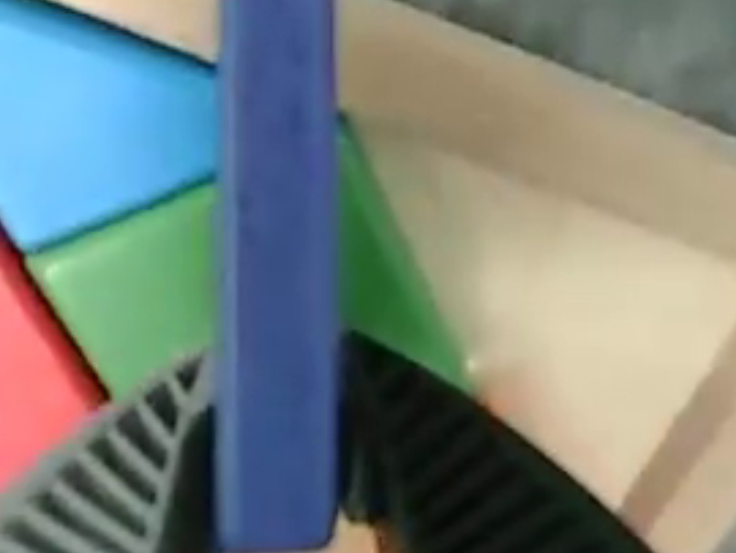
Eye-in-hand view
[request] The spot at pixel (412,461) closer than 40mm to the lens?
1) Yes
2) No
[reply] 2) No
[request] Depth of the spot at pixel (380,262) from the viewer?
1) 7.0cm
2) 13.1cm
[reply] 2) 13.1cm
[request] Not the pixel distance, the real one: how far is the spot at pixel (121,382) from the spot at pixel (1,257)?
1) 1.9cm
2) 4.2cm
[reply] 1) 1.9cm
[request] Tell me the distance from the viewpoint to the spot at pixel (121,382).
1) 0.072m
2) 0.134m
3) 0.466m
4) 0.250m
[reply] 2) 0.134m
